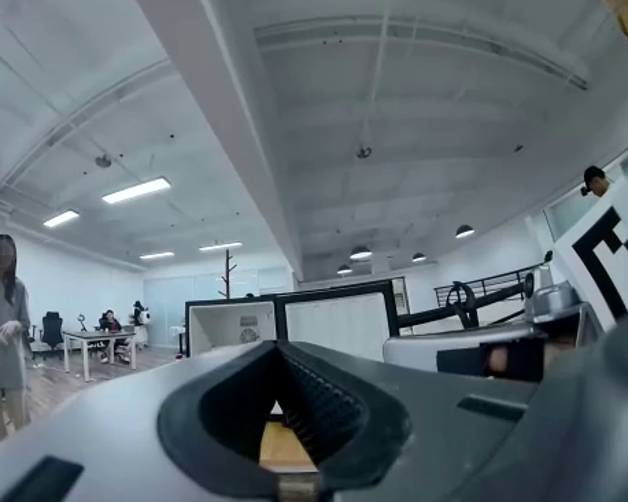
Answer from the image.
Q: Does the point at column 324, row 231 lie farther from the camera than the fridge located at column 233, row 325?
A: yes
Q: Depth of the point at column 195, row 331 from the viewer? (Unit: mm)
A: It's 735 millimetres away.
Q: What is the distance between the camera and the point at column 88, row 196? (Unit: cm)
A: About 258.9 centimetres.
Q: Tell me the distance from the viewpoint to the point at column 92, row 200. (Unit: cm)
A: The depth is 274.5 centimetres.
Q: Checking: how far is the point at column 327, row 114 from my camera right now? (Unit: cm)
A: Roughly 249.8 centimetres from the viewpoint.
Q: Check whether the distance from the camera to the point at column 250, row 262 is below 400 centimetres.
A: no
